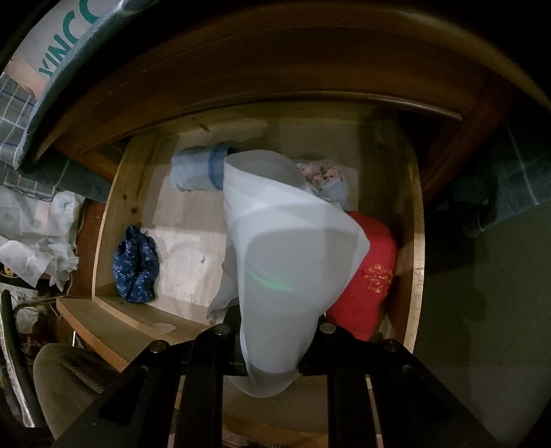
> What is the depth value of point (148, 222), in cm? Return JSON.
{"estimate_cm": 28.0}
> From the camera's point of view, how much farther is point (166, 174) than point (129, 343), in cm? Return JSON.
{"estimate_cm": 15.8}
> From the camera's point of view, which is nearer: point (295, 281) or point (442, 135)? Return JSON.
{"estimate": "point (295, 281)"}
> Is point (448, 278) nearer to the camera than point (283, 59), or the other way round? Return JSON.
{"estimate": "point (283, 59)"}
> how far apart point (283, 59) and point (129, 343)
Give it in cm. Return JSON.
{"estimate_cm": 22.8}
